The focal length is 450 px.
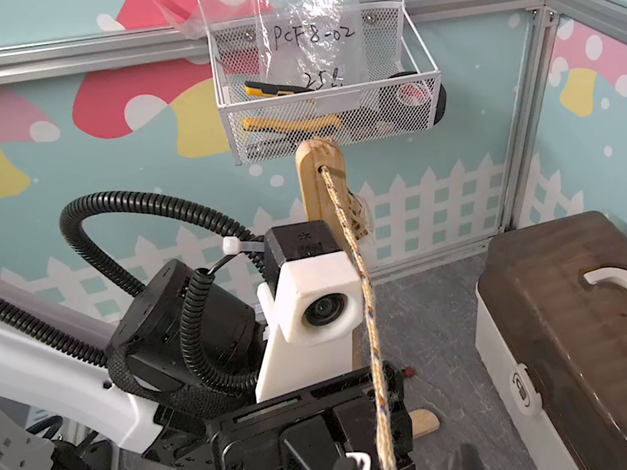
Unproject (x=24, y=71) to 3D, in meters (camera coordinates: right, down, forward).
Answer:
(-0.307, -0.168, 0.557)

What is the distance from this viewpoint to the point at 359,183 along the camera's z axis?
2.499 feet

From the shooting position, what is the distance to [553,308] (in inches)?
17.27

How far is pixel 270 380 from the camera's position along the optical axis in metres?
0.223

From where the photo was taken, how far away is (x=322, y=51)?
0.534 meters

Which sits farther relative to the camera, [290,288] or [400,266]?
[400,266]

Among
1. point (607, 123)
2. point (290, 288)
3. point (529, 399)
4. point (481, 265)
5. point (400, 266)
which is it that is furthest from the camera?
point (400, 266)

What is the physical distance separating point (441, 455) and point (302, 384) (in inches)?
16.68

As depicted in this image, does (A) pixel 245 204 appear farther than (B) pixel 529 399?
Yes

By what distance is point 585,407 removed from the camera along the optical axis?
0.379m

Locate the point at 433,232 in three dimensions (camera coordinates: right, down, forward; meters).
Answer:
(0.246, -0.005, 0.866)

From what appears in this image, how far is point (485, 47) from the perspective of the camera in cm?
65.9

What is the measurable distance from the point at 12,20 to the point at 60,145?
0.455ft

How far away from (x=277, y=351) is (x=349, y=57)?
416 millimetres

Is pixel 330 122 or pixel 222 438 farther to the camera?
pixel 330 122

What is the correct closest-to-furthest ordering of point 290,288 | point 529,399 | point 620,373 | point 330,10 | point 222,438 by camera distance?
point 290,288, point 222,438, point 620,373, point 529,399, point 330,10

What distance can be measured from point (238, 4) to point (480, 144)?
0.458 metres

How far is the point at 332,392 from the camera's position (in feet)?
0.765

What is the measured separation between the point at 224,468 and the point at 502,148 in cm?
73.2

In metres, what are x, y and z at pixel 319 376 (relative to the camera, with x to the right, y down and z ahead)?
(0.005, 0.067, 0.229)

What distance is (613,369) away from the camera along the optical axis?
37.8 cm

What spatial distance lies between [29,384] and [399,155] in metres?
0.578

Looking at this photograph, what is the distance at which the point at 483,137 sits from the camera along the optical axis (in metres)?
0.757
